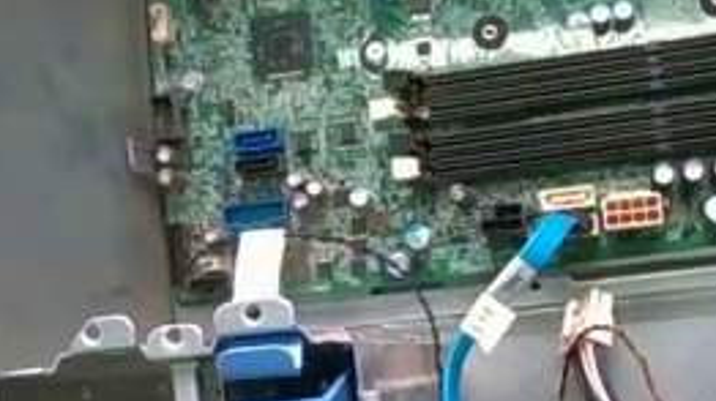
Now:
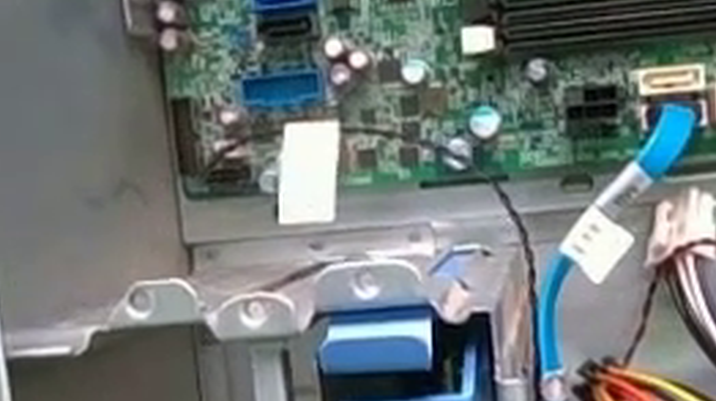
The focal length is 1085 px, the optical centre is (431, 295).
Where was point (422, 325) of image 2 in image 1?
[294, 345]
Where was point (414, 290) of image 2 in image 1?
[287, 319]
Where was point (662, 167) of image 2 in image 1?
[543, 260]
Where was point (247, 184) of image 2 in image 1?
[224, 291]
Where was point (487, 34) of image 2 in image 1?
[413, 163]
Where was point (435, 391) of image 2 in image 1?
[305, 396]
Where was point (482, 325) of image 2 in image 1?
[346, 352]
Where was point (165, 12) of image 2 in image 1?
[162, 154]
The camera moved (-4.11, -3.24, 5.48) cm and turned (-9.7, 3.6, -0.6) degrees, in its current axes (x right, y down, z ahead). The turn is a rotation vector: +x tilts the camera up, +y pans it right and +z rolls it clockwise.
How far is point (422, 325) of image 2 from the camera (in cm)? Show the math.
In image 1: (294, 345)
Lens distortion: small
Corrected for the turn = (294, 345) rotated by (9.7, -3.6, 0.6) degrees = (223, 158)
Shift in x = 223 − 422 = -199 px
Pixels from centre = 223 − 431 = -208 px
Depth = (focal length × move right − pixels from centre × move ahead) / shift = (1085 × (-4.11) − (-208) × 5.48) / (-199) = (-4459.35 − (-1139.84)) / (-199) = -3319.51 / (-199) = 16.7 cm
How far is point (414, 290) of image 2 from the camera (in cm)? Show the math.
In image 1: (287, 319)
Lens distortion: small
Corrected for the turn = (287, 319) rotated by (9.7, -3.6, 0.6) degrees = (216, 131)
Shift in x = 216 − 414 = -198 px
Pixels from centre = 216 − 431 = -215 px
Depth = (focal length × move right − pixels from centre × move ahead) / shift = (1085 × (-4.11) − (-215) × 5.48) / (-198) = (-4459.35 − (-1178.2)) / (-198) = -3281.15 / (-198) = 16.6 cm
